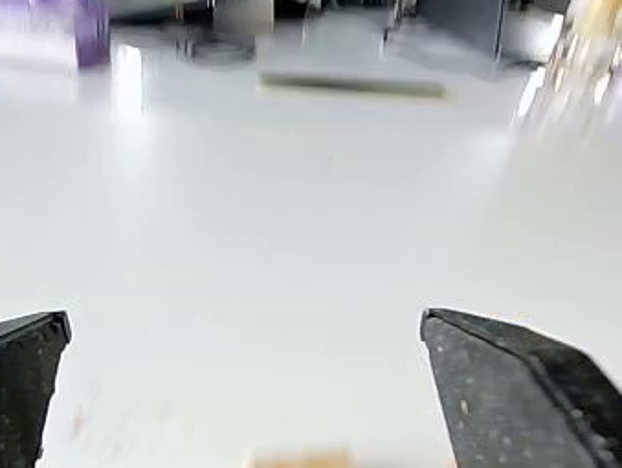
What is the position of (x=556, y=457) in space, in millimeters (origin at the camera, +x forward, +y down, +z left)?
(64, 25, -27)

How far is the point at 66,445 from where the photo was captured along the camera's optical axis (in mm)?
175

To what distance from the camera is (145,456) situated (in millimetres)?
178

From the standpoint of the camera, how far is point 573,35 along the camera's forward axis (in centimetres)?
79.3

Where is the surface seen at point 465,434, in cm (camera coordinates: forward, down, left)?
(8.5, 3.0, -2.3)

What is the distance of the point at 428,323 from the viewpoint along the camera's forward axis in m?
0.102

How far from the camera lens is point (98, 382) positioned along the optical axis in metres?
0.202

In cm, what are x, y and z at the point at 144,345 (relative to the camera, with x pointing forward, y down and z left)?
(22.4, 4.7, 7.0)

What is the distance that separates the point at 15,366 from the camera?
0.250 feet

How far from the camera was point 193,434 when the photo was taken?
0.626 ft

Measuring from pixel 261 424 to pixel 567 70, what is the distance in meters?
0.747

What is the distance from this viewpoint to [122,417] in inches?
7.48

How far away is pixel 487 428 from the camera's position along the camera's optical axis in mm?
79
